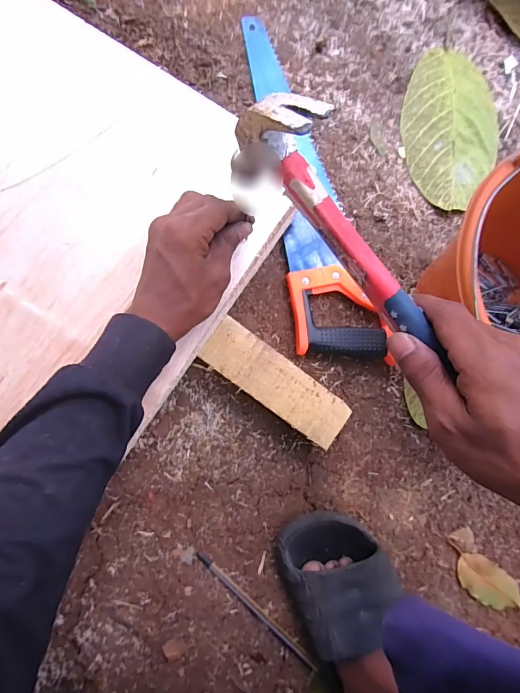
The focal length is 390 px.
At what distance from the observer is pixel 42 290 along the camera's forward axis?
0.352m

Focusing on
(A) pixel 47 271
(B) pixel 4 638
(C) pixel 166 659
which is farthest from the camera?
(C) pixel 166 659

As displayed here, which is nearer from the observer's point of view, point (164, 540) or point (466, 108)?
point (164, 540)

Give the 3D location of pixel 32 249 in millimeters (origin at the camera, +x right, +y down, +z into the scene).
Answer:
(-210, -89, 356)

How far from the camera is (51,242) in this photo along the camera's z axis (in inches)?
14.09

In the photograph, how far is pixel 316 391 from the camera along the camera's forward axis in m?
0.430

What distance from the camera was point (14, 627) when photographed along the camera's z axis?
214mm

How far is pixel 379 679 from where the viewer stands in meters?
0.369

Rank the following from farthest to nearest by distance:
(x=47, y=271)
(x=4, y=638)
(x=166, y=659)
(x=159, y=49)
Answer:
(x=159, y=49) → (x=166, y=659) → (x=47, y=271) → (x=4, y=638)

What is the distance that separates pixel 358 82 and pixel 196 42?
21.4 centimetres

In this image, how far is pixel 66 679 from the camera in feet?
1.347

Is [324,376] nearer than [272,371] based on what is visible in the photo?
No

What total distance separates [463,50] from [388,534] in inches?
25.73

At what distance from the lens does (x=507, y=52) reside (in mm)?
540

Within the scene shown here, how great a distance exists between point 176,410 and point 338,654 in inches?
11.68

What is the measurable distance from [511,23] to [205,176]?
1.713 ft

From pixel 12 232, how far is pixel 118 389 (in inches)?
8.14

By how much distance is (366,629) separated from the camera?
0.388 m

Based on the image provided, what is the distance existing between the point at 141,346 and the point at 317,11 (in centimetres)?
52.6

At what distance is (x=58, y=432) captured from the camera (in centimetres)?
25.4

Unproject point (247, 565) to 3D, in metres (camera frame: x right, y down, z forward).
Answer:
(-0.015, 0.252, 0.445)

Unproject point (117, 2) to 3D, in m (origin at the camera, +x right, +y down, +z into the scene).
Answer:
(-0.177, -0.426, 0.478)
